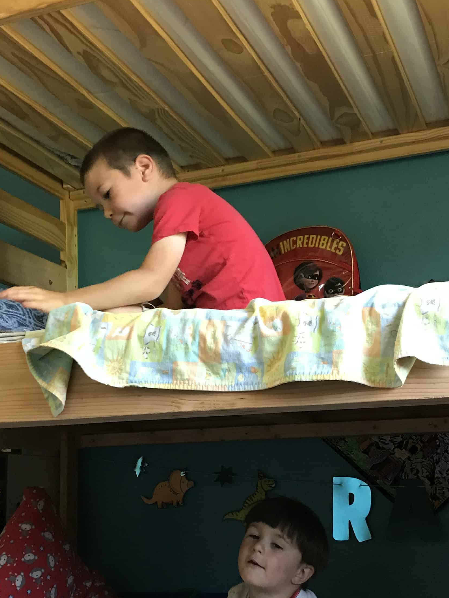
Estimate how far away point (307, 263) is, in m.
2.07
